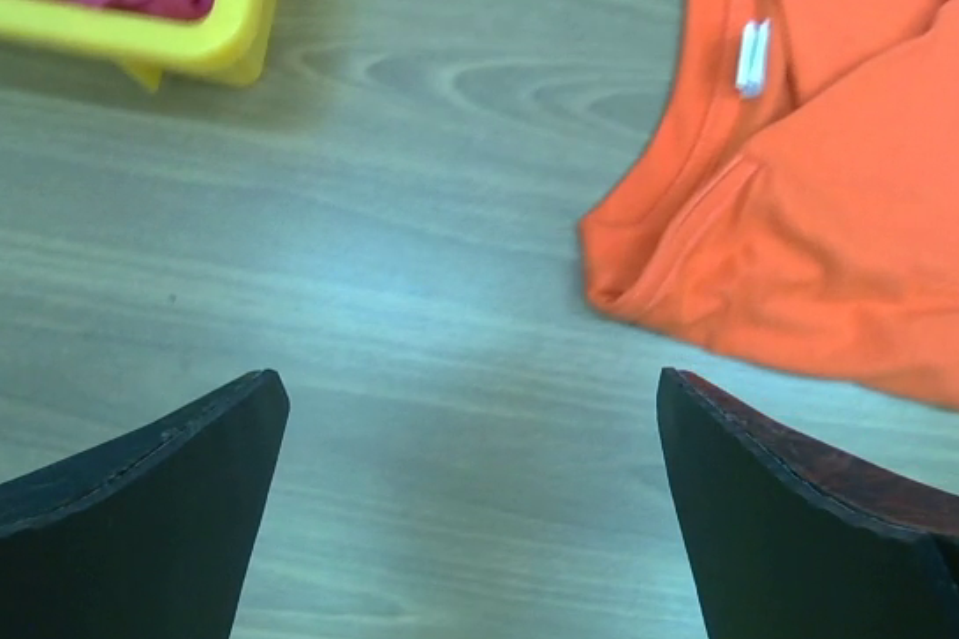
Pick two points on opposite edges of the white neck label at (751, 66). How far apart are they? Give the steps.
True size ~ 3.1 cm
Edge pixels: (749, 98), (755, 22)
Size in the image = sqrt((755 - 749)**2 + (98 - 22)**2) = 76 px
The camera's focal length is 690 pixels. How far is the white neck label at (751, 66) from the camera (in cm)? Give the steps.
Distance from the camera = focal length * true size / size in the image = 690 * 3.1 / 76 = 28.1 cm
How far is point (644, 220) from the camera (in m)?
0.277
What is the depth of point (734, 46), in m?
0.282
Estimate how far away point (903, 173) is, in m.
0.272
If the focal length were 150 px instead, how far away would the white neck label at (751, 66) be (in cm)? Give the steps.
Distance from the camera = focal length * true size / size in the image = 150 * 3.1 / 76 = 6.1 cm
